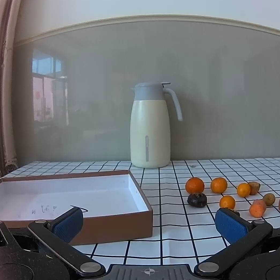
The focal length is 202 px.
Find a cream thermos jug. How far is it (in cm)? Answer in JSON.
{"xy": [150, 128], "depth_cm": 62.2}
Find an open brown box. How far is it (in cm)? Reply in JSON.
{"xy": [56, 204], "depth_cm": 38.9}
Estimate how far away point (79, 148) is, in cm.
76.8
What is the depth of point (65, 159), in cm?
78.2
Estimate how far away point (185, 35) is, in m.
0.66
